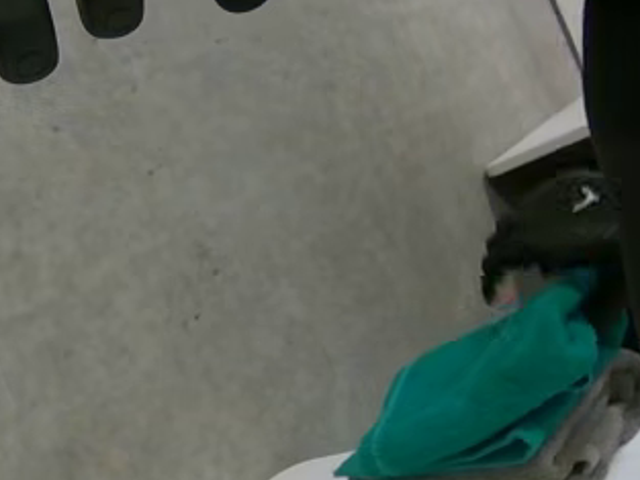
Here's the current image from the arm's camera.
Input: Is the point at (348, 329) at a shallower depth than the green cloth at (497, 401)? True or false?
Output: False.
